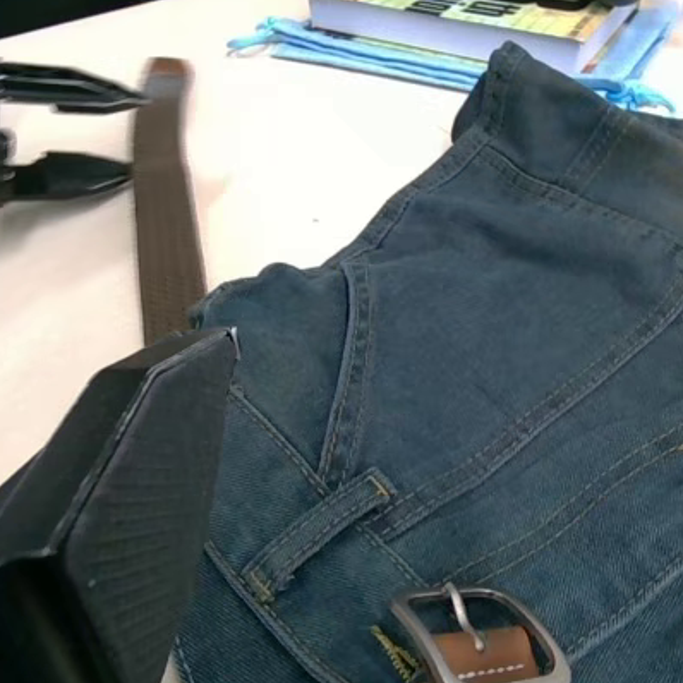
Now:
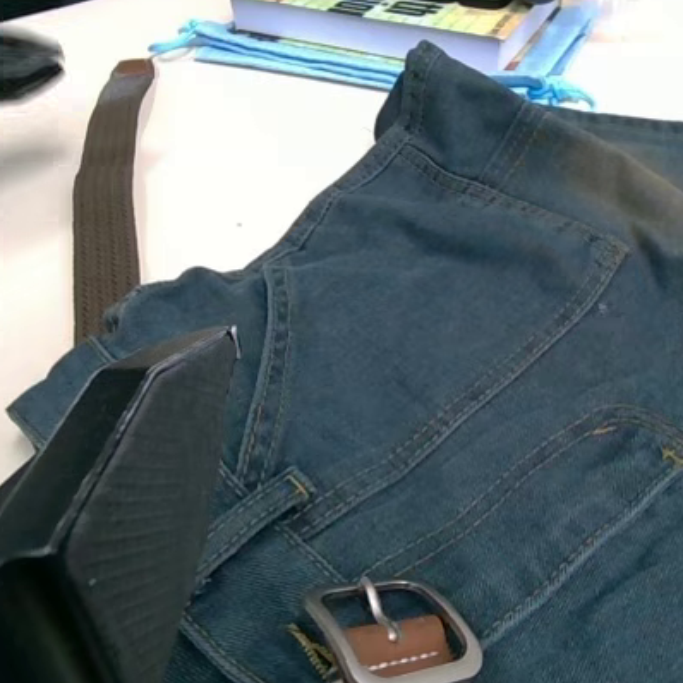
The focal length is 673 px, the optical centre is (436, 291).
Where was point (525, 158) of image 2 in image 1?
[608, 163]
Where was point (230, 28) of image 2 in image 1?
[306, 25]
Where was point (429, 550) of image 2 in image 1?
[512, 559]
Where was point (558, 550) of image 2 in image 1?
[645, 567]
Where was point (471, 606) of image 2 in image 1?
[554, 620]
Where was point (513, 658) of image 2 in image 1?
[600, 677]
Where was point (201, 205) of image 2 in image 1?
[279, 200]
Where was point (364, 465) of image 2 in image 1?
[445, 469]
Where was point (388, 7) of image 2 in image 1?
[465, 7]
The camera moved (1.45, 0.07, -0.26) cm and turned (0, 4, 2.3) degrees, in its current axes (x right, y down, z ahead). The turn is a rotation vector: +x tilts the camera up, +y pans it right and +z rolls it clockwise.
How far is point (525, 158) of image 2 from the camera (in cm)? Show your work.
Same point in image 1: (608, 163)
Lens distortion: small
Without the rotation = (608, 163) rotated by (0, -4, -2.3) degrees = (554, 159)
Shift in x = 554 − 525 = 29 px
Pixels from centre = 554 − 436 = 118 px
Depth = (focal length × move right − pixels from centre × move ahead) ÷ shift = (673 × 1.45 − 118 × (-0.26)) ÷ 29 = (975.85 − (-30.68)) ÷ 29 = 1006.53 ÷ 29 = 34.7 cm
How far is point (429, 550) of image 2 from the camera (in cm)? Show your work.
Same point in image 1: (512, 559)
Lens distortion: small
Without the rotation = (512, 559) rotated by (0, -4, -2.3) degrees = (475, 555)
Shift in x = 475 − 429 = 46 px
Pixels from centre = 475 − 436 = 39 px
Depth = (focal length × move right − pixels from centre × move ahead) ÷ shift = (673 × 1.45 − 39 × (-0.26)) ÷ 46 = (975.85 − (-10.14)) ÷ 46 = 985.99 ÷ 46 = 21.4 cm
